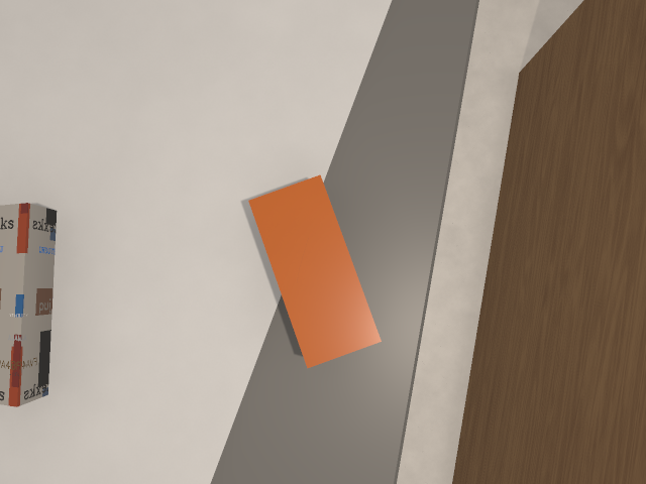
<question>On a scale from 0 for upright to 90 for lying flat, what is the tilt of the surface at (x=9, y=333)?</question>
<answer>Roughly 66°</answer>
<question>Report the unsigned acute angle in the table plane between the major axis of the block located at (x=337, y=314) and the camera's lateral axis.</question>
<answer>Roughly 70°</answer>
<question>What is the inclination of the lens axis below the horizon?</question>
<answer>Roughly 85°</answer>
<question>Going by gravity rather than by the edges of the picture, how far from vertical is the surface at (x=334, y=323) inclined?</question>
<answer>Roughly 90°</answer>
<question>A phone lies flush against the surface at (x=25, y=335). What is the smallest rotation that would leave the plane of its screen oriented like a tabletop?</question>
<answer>Roughly 88°</answer>
